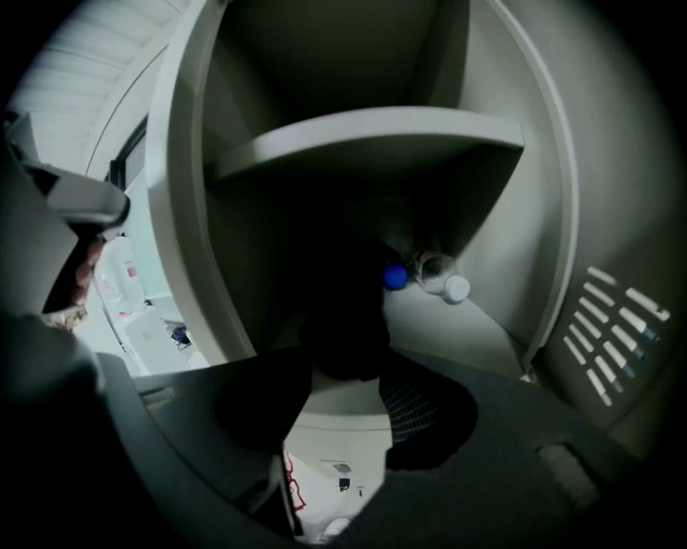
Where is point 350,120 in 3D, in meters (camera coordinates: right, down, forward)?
(0.004, -0.103, 0.088)

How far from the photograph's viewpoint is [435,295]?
23.2 cm

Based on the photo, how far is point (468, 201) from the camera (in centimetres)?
18.5

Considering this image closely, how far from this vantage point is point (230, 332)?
97 mm

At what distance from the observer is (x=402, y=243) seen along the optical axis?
1.436 feet

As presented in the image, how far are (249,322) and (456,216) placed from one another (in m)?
0.321

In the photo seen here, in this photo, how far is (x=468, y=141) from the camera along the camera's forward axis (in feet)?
0.303

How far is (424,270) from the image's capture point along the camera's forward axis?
284mm

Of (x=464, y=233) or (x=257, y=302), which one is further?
(x=464, y=233)

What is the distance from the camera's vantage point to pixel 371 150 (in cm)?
13.5

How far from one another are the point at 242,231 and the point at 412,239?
40.9 cm

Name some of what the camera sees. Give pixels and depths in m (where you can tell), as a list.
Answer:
- dark umbrella (341, 310)
- shelf (365, 134): 0.091 m

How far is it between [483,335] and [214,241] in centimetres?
27.6

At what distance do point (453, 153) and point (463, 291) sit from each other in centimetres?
17.0

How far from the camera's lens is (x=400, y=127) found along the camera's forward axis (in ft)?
0.284

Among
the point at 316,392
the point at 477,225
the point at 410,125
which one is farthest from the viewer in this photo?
the point at 477,225

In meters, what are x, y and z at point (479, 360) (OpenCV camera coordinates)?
(0.122, 0.082, 0.111)

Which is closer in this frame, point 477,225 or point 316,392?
point 316,392
